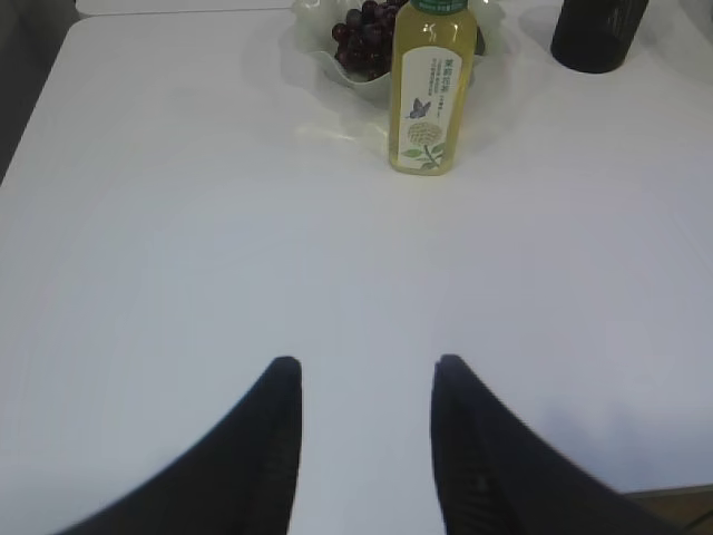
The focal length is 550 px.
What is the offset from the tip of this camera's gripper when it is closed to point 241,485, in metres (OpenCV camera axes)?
(-0.017, -0.001, -0.049)

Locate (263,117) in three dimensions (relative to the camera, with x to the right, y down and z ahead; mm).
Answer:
(-93, -131, 547)

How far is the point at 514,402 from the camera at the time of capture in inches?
14.35

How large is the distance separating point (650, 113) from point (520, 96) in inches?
4.97

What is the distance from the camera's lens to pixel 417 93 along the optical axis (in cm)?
42.7

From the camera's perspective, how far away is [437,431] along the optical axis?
4.41 inches

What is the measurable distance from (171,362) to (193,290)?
60mm

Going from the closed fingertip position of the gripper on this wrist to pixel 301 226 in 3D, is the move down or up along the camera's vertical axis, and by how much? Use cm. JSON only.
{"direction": "up", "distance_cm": 5.1}

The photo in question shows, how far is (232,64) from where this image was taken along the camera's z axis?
60.4cm

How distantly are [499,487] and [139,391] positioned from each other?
0.344 metres

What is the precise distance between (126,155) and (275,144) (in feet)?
0.451

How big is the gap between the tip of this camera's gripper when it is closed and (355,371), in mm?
262

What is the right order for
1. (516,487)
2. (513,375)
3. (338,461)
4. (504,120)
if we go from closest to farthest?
(516,487) → (338,461) → (513,375) → (504,120)

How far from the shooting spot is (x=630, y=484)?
1.096ft

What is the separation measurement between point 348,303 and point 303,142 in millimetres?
189

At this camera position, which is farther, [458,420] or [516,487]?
[458,420]

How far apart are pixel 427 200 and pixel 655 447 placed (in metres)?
0.247

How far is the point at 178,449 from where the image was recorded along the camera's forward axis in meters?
0.345

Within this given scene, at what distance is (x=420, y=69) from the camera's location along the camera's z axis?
41.0 centimetres

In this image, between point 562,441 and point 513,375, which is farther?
point 513,375

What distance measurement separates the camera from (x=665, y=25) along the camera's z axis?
652 millimetres

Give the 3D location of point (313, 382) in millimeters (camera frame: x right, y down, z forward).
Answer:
(-30, 91, 373)

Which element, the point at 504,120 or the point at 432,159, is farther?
the point at 504,120

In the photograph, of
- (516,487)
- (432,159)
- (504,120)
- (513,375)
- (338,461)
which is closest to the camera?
(516,487)

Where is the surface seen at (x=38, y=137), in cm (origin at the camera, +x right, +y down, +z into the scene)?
(-30.3, -10.6, 52.6)

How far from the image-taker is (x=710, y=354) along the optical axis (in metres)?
0.386

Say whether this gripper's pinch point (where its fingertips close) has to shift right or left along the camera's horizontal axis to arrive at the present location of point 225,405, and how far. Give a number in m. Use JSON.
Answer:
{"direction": "left", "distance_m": 0.089}
